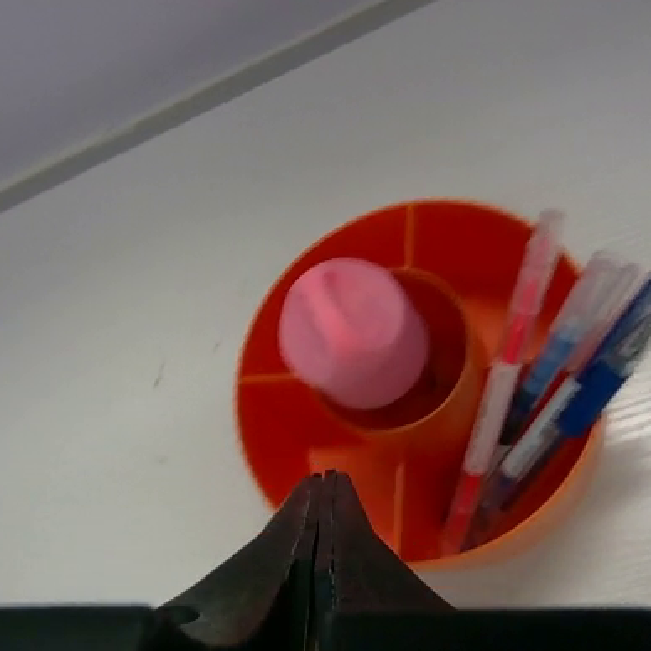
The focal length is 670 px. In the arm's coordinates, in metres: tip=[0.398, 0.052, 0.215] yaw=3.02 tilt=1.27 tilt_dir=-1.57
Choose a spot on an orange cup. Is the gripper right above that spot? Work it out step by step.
Orange cup: at (455, 254)
Going straight down, the gripper lands at: (455, 557)
Offset right in the image ≈ 0.013 m
Offset up in the image ≈ 0.124 m
Image right, in the arm's axes = (cos(yaw), sin(yaw)) = (cos(3.02), sin(3.02)) = (-0.993, 0.121)
Image up, in the arm's axes = (-sin(yaw), cos(yaw)) = (-0.121, -0.993)
Move = offset right × image right + offset up × image up = 0.013 × (-0.993, 0.121) + 0.124 × (-0.121, -0.993) = (-0.028, -0.122) m
Target = tip + move = (0.398, 0.052) + (-0.028, -0.122) = (0.370, -0.070) m
Length of the move = √((-0.028)² + (-0.122)²) = 0.125 m
Lined up (within 0.02 m)? 0.125 ≥ 0.02, so no
